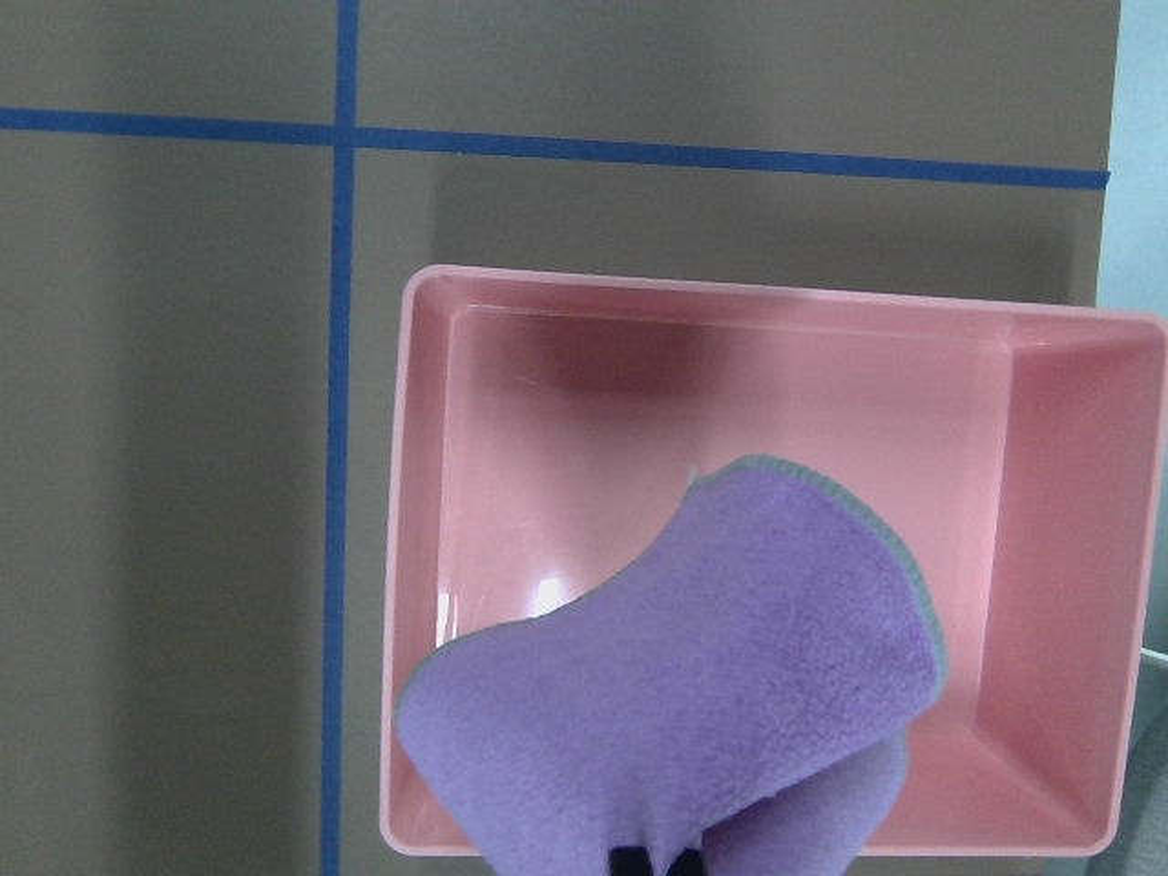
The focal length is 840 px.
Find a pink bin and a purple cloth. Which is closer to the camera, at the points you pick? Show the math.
Pink bin: at (566, 402), depth ≈ 43.8 cm
Purple cloth: at (687, 646), depth ≈ 19.1 cm
Comparison: 19.1 < 43.8
Answer: purple cloth
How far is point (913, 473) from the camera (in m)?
0.46
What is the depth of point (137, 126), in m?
0.41
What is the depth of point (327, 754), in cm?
45.1
